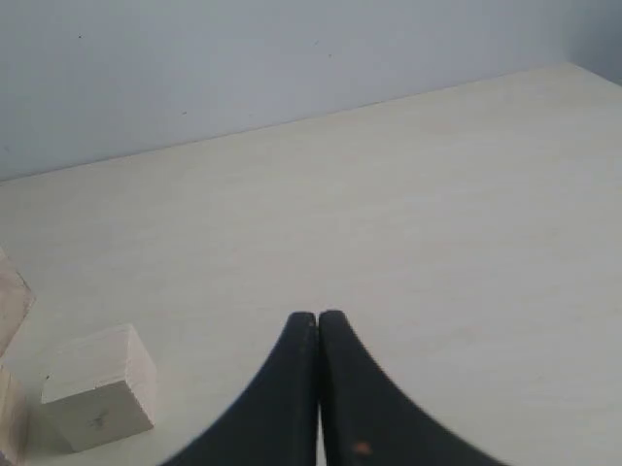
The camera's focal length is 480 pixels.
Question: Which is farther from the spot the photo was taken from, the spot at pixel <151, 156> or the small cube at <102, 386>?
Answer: the spot at pixel <151, 156>

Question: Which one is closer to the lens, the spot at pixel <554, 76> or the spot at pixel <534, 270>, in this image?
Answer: the spot at pixel <534, 270>

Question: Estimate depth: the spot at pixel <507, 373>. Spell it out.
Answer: thirty centimetres

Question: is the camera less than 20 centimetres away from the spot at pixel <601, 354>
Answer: no

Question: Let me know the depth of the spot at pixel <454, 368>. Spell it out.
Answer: thirty centimetres

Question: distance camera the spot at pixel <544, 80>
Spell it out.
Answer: sixty-six centimetres

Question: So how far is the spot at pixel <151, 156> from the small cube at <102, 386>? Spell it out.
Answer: forty-one centimetres

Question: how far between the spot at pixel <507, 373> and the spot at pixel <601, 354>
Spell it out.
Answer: six centimetres

